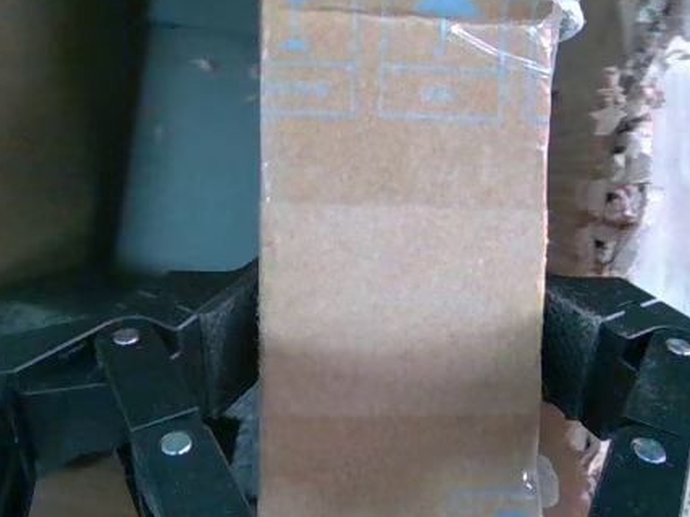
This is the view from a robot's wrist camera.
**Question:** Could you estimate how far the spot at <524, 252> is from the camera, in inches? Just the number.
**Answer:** 4.9

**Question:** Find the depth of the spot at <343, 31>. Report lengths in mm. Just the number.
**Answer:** 117

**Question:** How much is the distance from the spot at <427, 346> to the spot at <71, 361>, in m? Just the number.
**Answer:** 0.059

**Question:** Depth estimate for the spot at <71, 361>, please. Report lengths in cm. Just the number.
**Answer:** 10.8

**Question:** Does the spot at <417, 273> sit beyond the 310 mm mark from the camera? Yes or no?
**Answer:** No

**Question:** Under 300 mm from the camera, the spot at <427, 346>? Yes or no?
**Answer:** Yes

